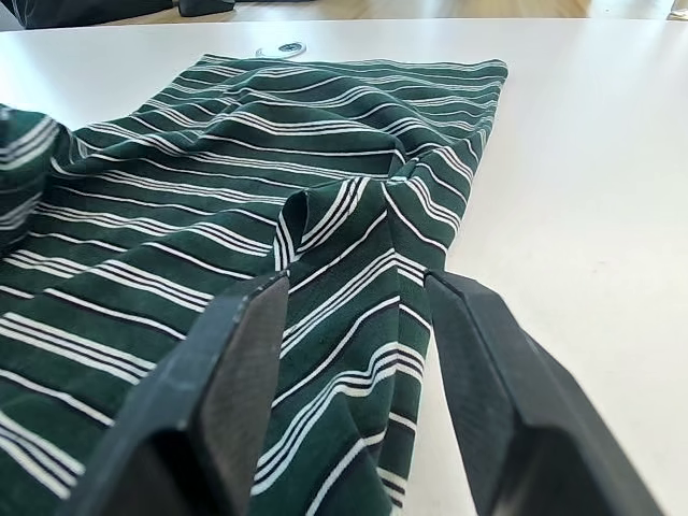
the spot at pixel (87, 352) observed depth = 14 centimetres.
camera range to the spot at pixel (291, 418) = 12 centimetres.
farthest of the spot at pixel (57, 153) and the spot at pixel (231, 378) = The spot at pixel (57, 153).
